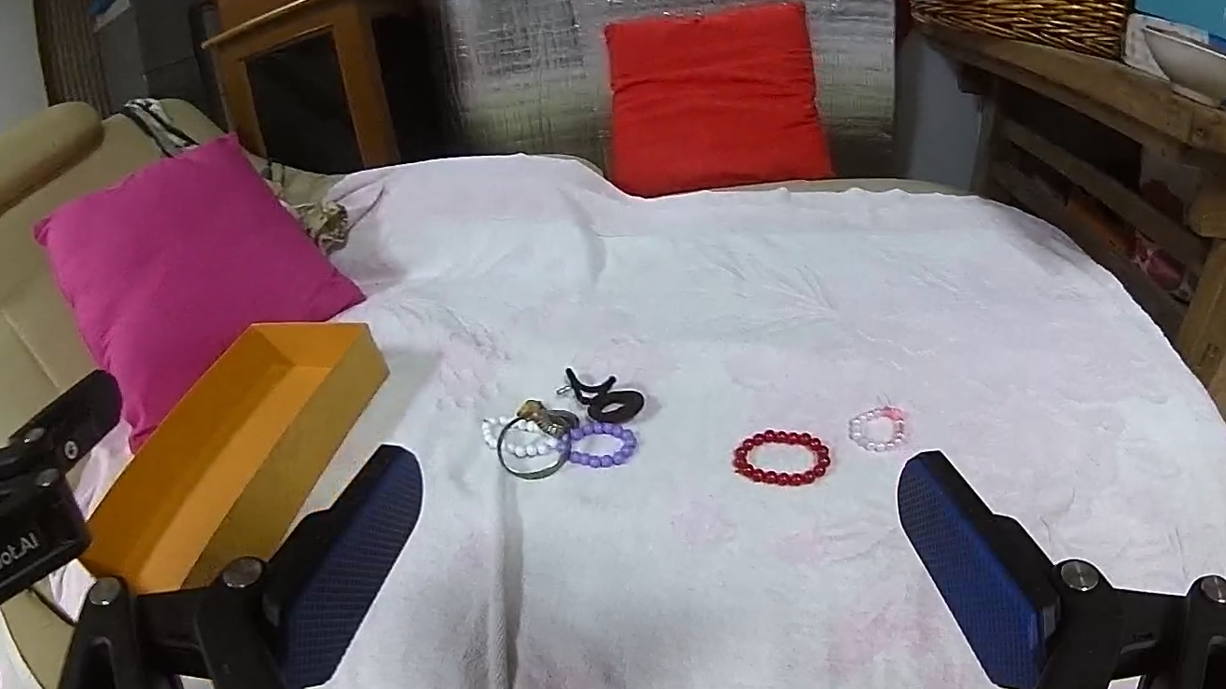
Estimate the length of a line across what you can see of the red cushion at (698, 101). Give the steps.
Physical size ≈ 38.9 cm
Endpoints: (613, 110), (815, 89)
Apparent size = √((815 - 613)² + (110 - 89)²) = 203 px
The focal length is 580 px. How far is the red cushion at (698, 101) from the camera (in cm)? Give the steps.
Depth = focal length · physical size / apparent size = 580 · 38.9 / 203 = 111.1 cm
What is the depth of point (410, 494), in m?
0.10
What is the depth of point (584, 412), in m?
0.49
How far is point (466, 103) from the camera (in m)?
1.23
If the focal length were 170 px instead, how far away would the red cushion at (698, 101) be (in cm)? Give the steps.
Depth = focal length · physical size / apparent size = 170 · 38.9 / 203 = 32.6 cm
